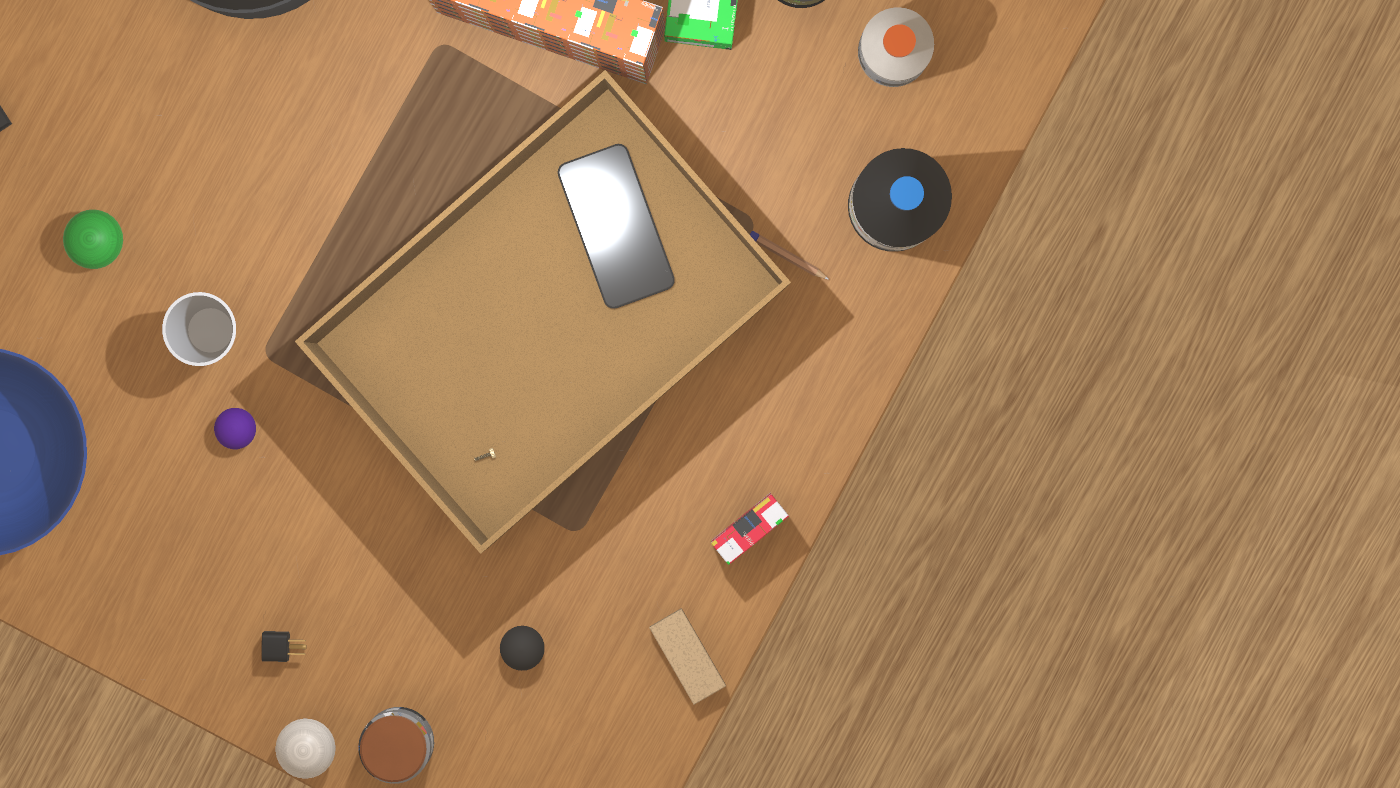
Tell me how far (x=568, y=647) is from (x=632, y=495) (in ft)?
0.52

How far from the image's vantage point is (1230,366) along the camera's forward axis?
5672 mm

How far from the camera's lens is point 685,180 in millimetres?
4751

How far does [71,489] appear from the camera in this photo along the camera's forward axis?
4.71 meters

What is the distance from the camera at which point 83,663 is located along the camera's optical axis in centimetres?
475.6

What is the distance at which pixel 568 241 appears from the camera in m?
4.75

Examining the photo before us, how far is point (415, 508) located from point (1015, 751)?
115.3 centimetres

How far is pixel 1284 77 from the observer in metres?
5.67

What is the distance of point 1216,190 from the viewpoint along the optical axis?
5.67m

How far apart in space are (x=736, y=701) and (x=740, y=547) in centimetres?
101.0

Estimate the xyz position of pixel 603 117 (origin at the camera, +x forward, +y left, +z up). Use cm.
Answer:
(475.1, 9.2, 26.4)

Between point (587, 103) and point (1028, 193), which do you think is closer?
point (587, 103)

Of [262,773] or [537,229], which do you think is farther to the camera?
[262,773]

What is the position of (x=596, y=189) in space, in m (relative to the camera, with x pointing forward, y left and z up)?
(4.743, 0.099, 0.195)

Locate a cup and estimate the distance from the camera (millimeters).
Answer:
(199, 329), 4751 millimeters

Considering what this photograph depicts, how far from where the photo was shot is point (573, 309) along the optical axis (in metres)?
4.75

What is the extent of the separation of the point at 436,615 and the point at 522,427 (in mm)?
198
